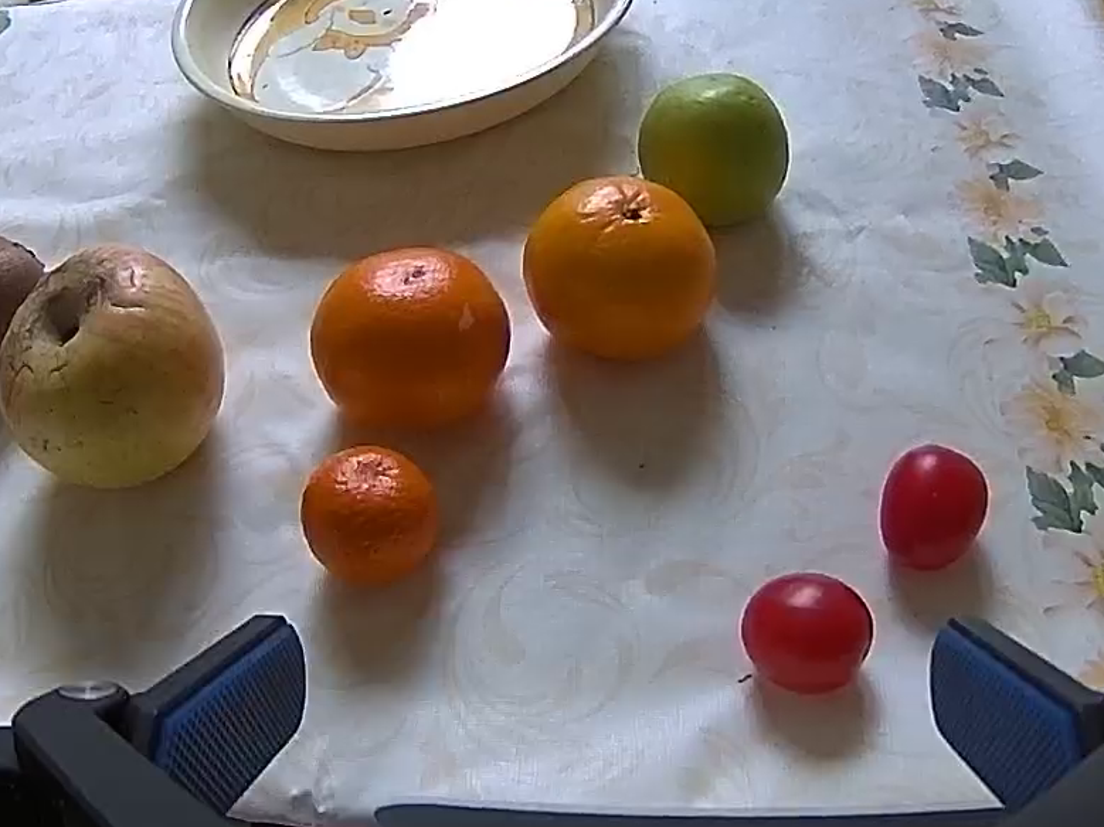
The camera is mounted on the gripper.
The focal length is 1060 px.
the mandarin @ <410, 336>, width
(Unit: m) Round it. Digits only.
0.06
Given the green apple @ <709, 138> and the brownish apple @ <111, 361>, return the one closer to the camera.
brownish apple
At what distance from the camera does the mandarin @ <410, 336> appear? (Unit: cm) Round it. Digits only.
29
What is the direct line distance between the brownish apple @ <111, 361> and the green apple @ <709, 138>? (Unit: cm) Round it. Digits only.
20
